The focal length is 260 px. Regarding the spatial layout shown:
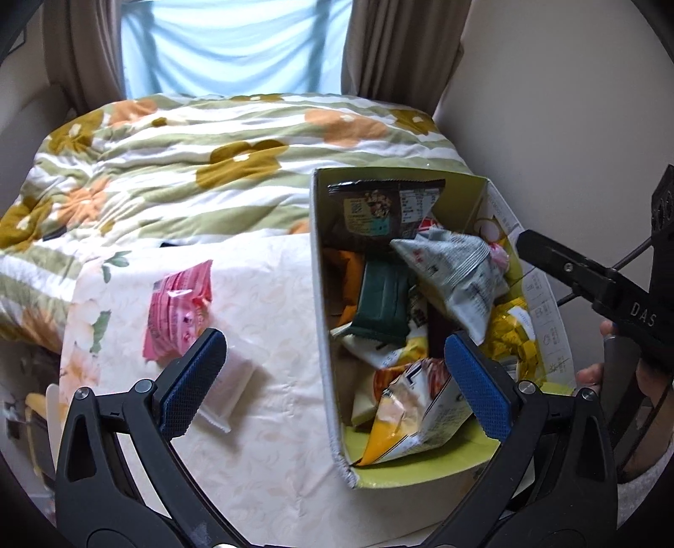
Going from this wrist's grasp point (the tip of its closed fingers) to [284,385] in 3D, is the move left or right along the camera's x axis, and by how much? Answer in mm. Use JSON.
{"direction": "left", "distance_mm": 61}

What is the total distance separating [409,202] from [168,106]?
3.934 ft

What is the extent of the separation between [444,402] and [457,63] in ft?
4.741

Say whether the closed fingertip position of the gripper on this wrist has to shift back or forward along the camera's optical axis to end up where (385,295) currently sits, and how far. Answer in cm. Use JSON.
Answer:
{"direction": "forward", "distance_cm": 11.8}

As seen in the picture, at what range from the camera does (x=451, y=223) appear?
0.367 metres

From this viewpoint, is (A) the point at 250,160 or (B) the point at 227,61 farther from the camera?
(B) the point at 227,61

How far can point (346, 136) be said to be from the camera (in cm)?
84.7

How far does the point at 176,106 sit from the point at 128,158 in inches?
14.73

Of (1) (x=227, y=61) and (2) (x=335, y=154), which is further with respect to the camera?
(1) (x=227, y=61)

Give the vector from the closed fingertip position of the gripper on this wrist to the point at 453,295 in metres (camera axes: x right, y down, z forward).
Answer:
(0.101, -0.002, 0.077)

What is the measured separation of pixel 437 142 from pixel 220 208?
2.817 ft

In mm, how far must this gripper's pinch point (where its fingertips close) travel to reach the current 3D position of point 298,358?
188

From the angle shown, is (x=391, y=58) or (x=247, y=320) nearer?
(x=247, y=320)

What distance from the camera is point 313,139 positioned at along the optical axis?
81.8 centimetres

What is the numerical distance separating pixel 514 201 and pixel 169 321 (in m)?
1.052

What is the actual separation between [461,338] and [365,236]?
0.603 ft

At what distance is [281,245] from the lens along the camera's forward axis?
0.383 metres

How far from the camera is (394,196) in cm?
25.8

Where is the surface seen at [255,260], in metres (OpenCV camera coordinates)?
(-0.117, 0.003, 0.359)

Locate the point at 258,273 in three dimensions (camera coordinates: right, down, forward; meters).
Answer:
(-0.109, 0.022, 0.347)

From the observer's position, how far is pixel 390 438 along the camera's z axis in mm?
176

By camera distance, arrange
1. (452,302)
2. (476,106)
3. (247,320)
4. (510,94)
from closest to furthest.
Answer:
(452,302) < (247,320) < (510,94) < (476,106)

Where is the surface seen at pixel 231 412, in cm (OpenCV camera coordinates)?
(-12.0, 17.7, 23.9)

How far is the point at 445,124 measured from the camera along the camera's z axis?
116.8cm

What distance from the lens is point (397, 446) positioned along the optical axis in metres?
0.168

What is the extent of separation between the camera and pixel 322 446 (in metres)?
0.235

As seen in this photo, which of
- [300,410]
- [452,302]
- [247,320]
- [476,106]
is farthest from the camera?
[476,106]
